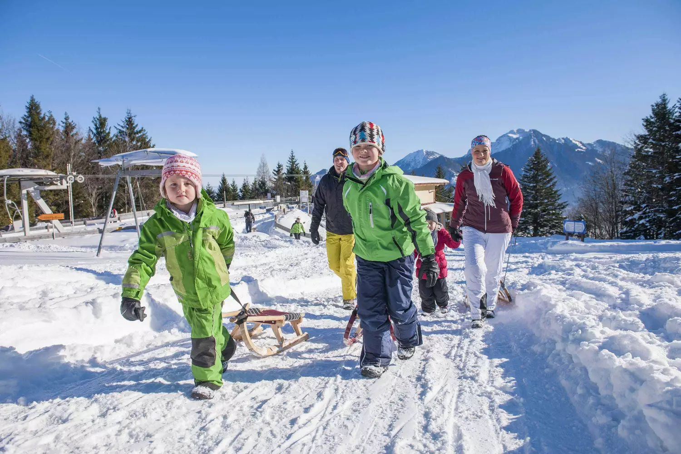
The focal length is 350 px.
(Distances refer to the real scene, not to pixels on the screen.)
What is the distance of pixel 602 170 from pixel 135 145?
54487mm

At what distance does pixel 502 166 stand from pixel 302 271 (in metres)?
4.57

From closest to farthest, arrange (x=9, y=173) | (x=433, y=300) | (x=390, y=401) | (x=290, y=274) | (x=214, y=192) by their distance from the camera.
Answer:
1. (x=390, y=401)
2. (x=433, y=300)
3. (x=290, y=274)
4. (x=9, y=173)
5. (x=214, y=192)

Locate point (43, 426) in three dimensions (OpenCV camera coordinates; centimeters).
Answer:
(-198, 132, 234)

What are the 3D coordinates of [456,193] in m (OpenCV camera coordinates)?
(1.52, -0.45, 4.62)

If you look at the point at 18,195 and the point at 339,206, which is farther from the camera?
the point at 18,195

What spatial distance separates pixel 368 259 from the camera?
10.1 ft

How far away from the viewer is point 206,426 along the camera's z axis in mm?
2299

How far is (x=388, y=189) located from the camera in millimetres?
2980

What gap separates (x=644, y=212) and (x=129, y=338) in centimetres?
3518

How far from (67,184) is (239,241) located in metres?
10.1

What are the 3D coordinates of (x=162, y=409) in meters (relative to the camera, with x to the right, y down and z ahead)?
(-1.27, 1.30, 2.50)

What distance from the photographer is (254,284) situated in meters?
5.93

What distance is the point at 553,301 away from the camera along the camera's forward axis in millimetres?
3967

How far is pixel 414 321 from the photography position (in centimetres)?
320

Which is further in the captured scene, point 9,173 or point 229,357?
point 9,173

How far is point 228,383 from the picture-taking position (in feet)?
9.44

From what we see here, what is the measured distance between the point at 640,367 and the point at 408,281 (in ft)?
5.24

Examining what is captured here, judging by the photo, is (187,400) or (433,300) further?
(433,300)

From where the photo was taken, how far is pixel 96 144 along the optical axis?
144 ft

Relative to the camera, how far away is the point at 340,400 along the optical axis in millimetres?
2576

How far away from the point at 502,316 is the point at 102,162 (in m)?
10.4

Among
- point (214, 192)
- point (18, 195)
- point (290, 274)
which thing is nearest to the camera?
point (290, 274)
